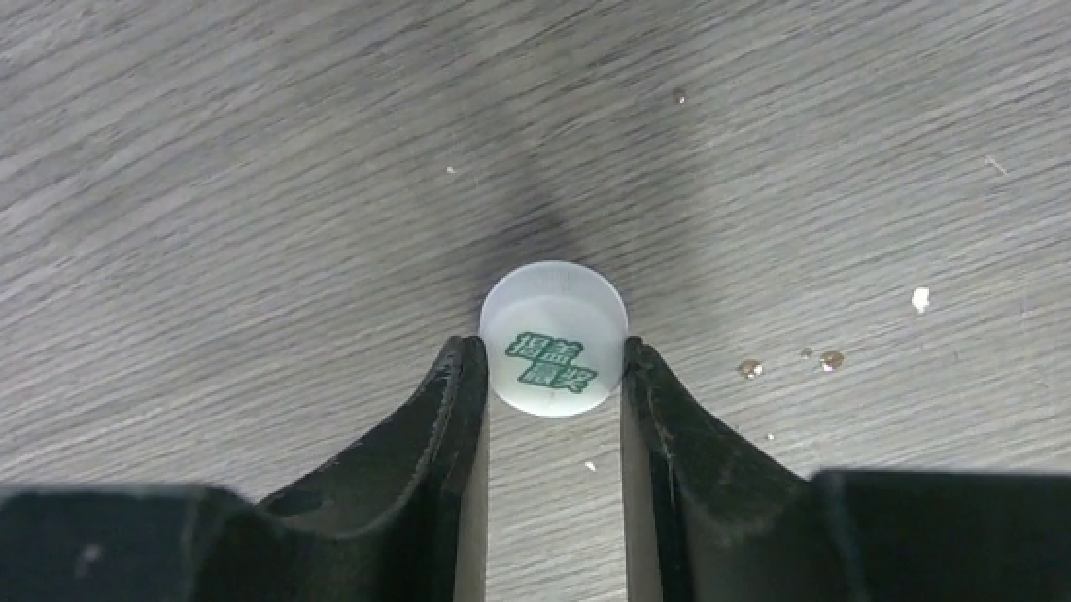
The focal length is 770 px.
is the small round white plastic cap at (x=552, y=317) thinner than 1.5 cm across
No

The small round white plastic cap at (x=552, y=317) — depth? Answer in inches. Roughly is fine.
Estimated at 6 in.

